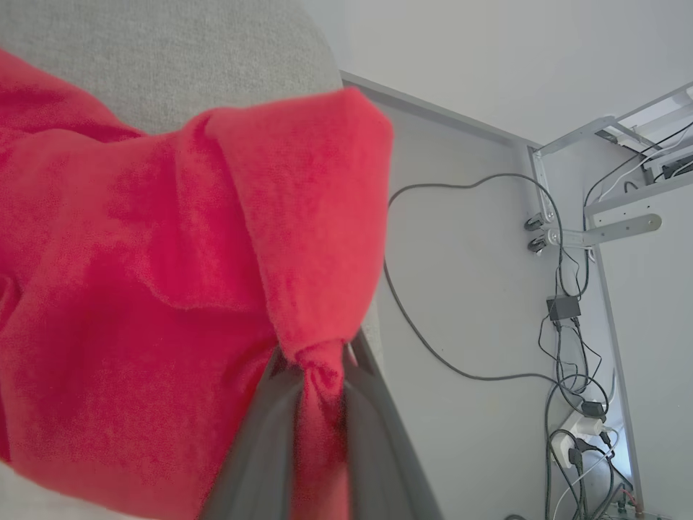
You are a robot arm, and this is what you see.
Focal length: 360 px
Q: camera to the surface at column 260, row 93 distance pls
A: 24cm
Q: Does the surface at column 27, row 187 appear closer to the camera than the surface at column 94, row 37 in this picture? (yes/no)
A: Yes
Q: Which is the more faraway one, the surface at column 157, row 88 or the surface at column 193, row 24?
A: The surface at column 193, row 24
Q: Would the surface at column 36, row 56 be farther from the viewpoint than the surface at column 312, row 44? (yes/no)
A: No
